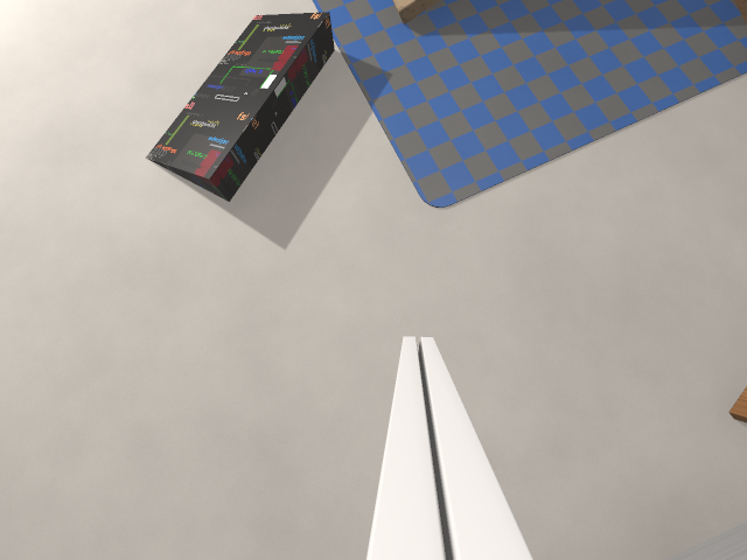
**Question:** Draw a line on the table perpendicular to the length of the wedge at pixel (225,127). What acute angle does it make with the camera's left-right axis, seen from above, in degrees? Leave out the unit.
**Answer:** 32

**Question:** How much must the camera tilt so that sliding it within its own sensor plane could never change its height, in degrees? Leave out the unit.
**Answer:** 14

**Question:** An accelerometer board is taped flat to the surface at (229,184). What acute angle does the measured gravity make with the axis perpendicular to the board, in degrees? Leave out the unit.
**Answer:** 90

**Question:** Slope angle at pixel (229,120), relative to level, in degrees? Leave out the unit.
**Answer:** 23

